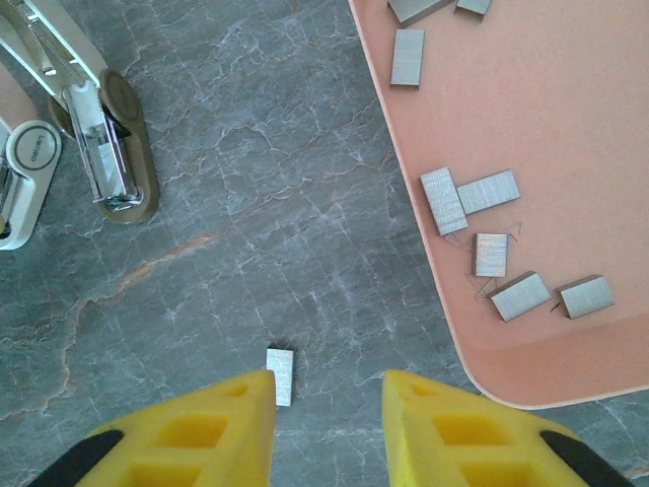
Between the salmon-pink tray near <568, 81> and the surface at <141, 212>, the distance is 193 mm.
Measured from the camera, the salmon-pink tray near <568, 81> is 164 mm away.
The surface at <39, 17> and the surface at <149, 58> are 51 mm apart.
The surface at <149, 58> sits 188 mm from the camera.
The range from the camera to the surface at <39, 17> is 141 mm.
